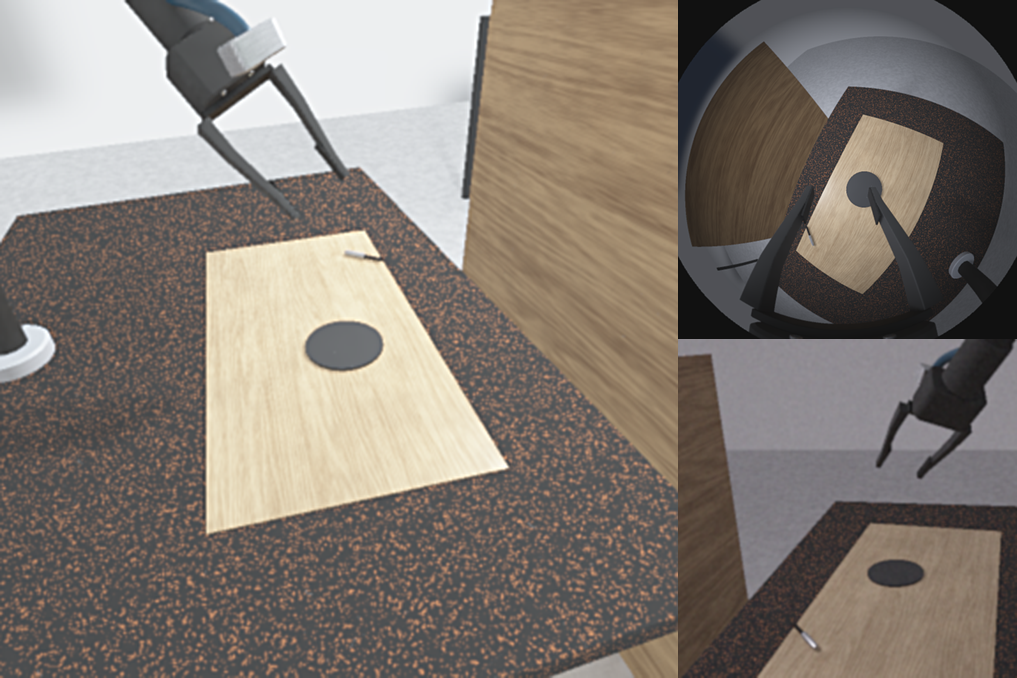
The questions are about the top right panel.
dist the coaster seen at (861,187) to the plug seen at (810,237)? In centimeters, please. Leave out the unit. -> 21.9
how much further back is the point at (915,88) compared to the point at (823,197)
In centimeters, please. Leave out the unit. -> 84.4
Check whether the distance from the camera to the coaster seen at (861,187) is below 12 cm. Yes or no? -> no
